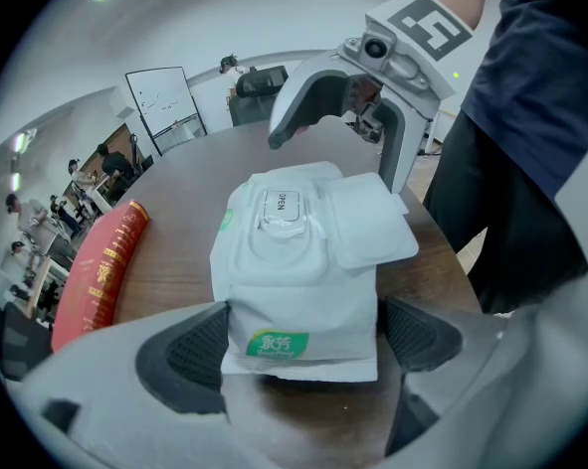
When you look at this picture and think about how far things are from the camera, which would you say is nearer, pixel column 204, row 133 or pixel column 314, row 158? pixel column 314, row 158
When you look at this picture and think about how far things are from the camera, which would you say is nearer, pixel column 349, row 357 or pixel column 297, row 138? pixel column 349, row 357
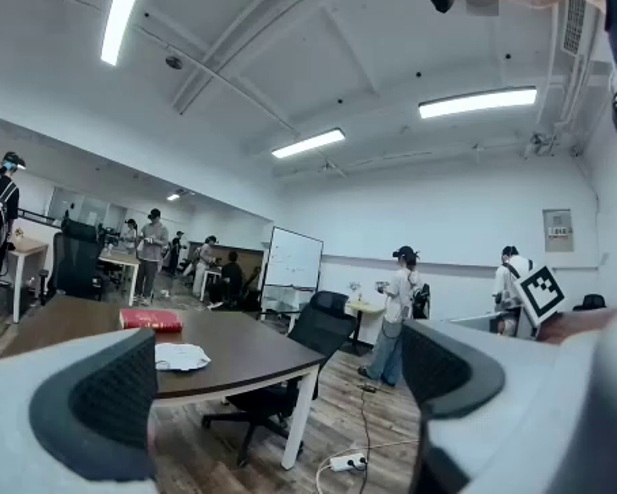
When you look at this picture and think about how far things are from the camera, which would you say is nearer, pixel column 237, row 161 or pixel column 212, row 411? pixel column 212, row 411
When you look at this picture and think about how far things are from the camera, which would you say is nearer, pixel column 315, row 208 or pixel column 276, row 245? pixel column 276, row 245
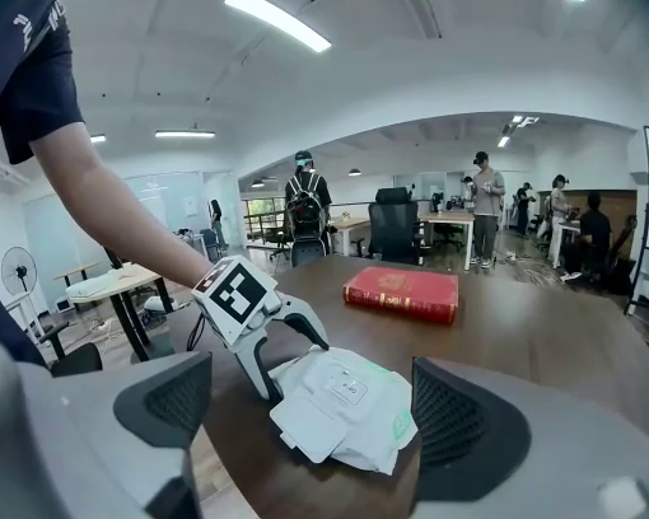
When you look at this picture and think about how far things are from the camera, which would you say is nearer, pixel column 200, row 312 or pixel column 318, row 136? pixel column 200, row 312
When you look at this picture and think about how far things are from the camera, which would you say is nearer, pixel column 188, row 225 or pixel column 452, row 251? pixel column 452, row 251
